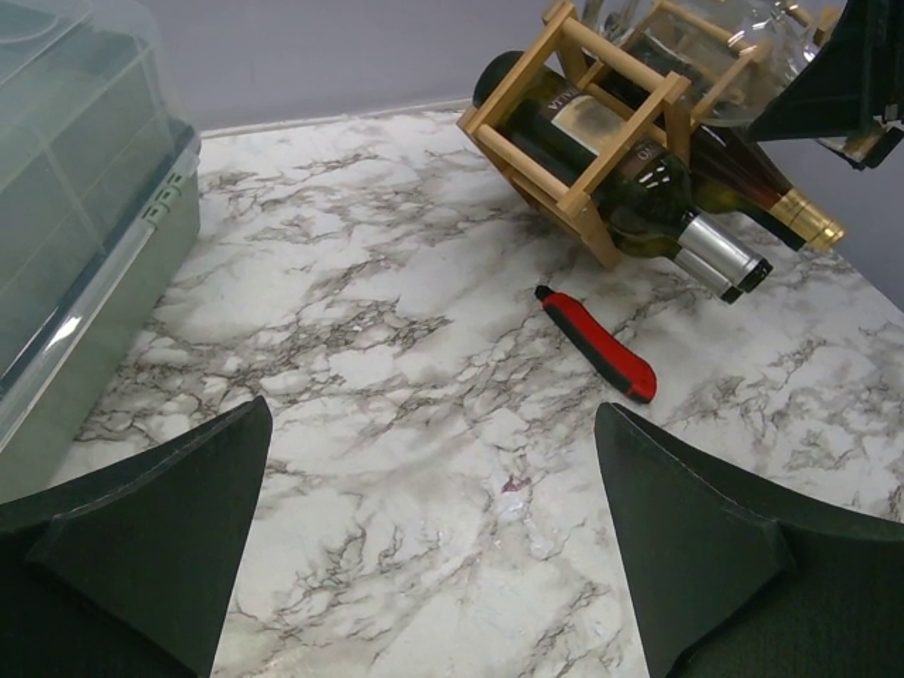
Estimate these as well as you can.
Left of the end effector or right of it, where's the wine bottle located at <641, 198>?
right
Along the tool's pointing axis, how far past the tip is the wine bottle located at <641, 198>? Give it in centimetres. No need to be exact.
29
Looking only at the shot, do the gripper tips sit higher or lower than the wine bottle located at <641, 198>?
lower
